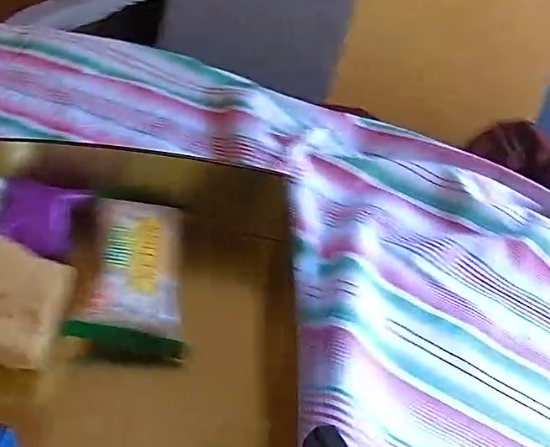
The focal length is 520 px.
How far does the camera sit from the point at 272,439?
22.8 cm

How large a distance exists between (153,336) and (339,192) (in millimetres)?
213

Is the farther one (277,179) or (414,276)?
(414,276)

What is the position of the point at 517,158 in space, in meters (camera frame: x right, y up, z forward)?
(0.323, 0.092, 0.625)

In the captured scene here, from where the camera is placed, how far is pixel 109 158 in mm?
299

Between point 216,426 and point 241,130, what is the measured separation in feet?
0.85

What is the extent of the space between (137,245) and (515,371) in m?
0.25

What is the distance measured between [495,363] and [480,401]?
0.121 ft

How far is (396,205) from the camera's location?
40.6 cm

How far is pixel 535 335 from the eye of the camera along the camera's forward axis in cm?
34.1

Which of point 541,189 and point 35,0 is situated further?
point 35,0

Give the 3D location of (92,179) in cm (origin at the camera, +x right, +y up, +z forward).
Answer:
(-11.2, 2.9, 30.6)

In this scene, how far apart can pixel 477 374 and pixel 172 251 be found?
0.20 m

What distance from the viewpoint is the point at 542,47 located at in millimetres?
798

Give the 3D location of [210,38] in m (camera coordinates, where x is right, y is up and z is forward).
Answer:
(-0.114, 0.375, 0.996)

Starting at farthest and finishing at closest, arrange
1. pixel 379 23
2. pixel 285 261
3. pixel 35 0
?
pixel 35 0
pixel 379 23
pixel 285 261

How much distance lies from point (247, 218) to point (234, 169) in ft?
0.11

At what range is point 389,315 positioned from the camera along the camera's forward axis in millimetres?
312

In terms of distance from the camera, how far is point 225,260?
31.7 cm

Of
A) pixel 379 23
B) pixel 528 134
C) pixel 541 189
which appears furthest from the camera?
pixel 379 23

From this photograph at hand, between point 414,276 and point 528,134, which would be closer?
point 414,276

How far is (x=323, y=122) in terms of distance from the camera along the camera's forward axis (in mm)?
533

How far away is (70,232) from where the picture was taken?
29.0cm
